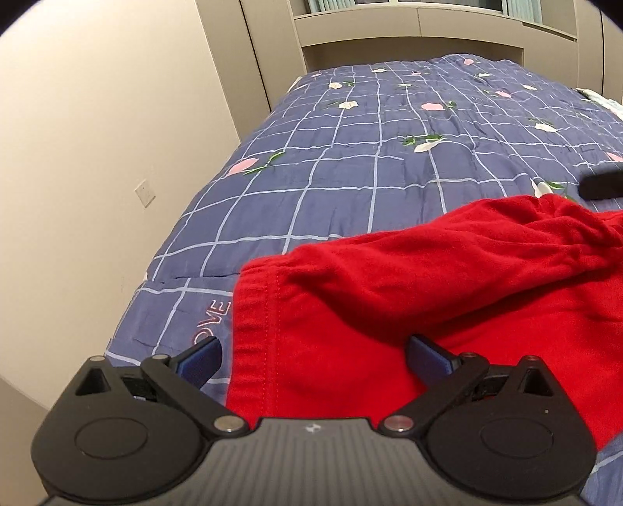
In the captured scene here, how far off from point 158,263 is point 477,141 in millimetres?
409

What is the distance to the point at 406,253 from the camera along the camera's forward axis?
132 mm

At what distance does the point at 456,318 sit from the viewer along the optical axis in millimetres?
131

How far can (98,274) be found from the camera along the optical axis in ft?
2.597

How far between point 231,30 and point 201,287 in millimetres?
1788

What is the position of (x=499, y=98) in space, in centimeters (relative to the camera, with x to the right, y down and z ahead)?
(42.7, -39.7, 48.0)

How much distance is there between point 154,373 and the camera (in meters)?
0.078

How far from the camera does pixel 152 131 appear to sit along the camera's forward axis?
3.297 feet

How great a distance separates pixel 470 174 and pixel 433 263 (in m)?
0.193

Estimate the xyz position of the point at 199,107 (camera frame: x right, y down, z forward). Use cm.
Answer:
(-62.8, -87.9, 130.4)

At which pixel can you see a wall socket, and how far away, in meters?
(145,192), 1.006 meters

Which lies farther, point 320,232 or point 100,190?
point 100,190

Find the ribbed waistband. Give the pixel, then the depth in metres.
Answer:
[251, 311], 0.134 metres

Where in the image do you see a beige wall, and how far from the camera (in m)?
(97, 155), 0.753 m

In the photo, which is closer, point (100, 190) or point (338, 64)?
point (100, 190)

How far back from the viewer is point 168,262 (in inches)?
9.93

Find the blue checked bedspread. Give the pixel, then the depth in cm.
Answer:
(350, 164), 30.7 cm

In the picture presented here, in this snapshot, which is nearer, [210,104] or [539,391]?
[539,391]

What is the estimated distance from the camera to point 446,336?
129 mm

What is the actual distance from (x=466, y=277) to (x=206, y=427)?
0.119 metres

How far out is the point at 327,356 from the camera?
127 mm
